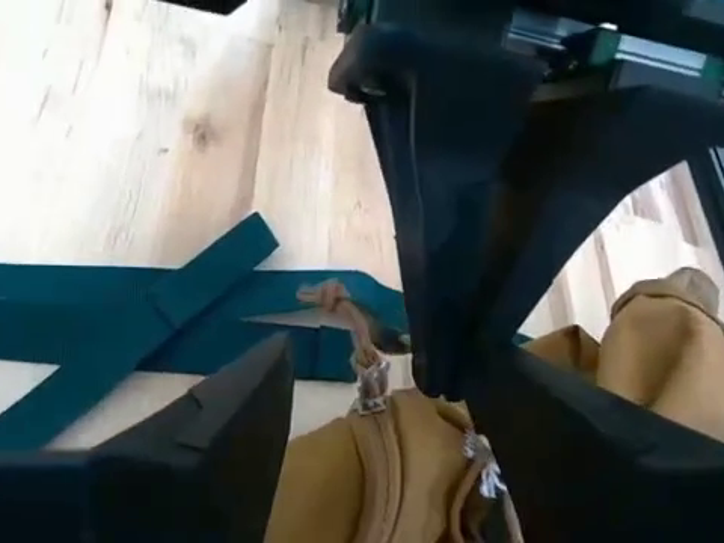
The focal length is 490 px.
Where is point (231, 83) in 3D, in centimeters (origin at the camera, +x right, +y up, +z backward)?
(-7.5, 10.8, -27.7)

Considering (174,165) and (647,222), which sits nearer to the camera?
(174,165)

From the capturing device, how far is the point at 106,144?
23.2 centimetres

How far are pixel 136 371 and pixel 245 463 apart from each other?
15.4 centimetres

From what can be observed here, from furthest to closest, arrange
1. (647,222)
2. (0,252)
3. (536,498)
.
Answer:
(647,222) → (0,252) → (536,498)

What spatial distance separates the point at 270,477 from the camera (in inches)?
3.30

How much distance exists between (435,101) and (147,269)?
0.551 feet

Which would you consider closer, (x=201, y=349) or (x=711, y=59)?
(x=711, y=59)

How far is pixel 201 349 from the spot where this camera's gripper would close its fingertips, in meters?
0.130

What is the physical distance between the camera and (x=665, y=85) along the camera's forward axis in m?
0.089

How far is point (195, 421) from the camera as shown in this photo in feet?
0.210

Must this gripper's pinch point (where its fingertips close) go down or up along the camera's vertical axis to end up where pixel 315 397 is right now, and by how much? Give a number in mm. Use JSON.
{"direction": "down", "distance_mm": 41}

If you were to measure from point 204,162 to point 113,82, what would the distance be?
0.203 feet

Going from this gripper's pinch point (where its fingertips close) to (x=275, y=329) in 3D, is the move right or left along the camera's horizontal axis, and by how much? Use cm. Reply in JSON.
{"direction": "left", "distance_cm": 4.7}

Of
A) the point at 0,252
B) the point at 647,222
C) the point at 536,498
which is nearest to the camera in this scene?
the point at 536,498

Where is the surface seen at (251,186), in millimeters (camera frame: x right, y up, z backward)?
(-59, 45, -258)

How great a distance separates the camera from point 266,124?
27.7 centimetres

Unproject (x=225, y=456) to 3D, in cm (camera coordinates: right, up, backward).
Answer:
(-1.7, -2.3, -6.0)

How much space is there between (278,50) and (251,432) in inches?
11.17

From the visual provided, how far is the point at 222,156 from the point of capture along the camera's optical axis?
10.12 inches

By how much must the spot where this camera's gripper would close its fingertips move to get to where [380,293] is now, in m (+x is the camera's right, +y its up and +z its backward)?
(0.003, 0.007, -0.145)

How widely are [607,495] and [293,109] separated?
0.880 ft

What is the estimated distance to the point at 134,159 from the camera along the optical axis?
9.27 inches

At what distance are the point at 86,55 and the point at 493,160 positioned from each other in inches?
9.49

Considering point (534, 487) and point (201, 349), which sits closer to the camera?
point (534, 487)

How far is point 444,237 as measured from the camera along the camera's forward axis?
0.106m

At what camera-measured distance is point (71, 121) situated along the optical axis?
9.01 inches
